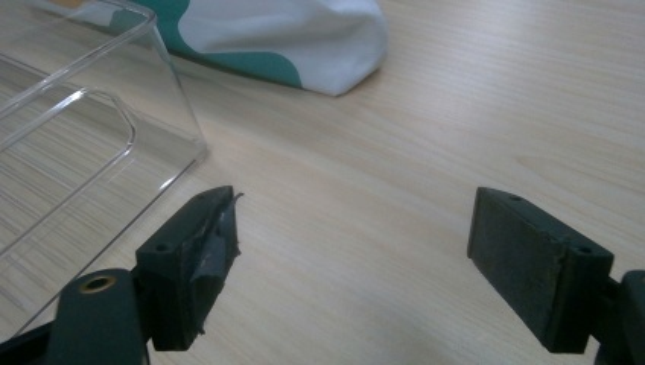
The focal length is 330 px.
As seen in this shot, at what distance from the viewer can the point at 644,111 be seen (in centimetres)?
19.8

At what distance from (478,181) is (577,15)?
21.4 cm

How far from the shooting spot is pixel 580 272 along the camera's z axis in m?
0.06

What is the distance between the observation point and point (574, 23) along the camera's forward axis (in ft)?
0.87

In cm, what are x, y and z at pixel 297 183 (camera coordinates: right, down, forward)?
(-1.3, 0.0, 17.6)

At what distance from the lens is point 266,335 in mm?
130

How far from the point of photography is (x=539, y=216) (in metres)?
0.08

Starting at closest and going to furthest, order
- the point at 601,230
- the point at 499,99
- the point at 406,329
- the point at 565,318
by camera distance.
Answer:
the point at 565,318 → the point at 406,329 → the point at 601,230 → the point at 499,99

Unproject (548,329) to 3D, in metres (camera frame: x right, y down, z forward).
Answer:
(0.048, 0.031, 0.069)

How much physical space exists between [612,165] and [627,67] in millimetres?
102

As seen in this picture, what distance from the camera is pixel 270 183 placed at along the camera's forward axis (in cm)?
17.7

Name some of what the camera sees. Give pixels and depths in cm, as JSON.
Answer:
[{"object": "tray wall", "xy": [163, 99], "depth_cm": 22.1}]

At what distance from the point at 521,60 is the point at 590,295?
0.22 meters

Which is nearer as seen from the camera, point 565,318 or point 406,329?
point 565,318

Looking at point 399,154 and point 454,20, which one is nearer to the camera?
point 399,154

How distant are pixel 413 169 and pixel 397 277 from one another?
0.06 meters

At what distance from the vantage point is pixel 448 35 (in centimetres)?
26.3

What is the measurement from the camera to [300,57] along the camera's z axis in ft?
0.69
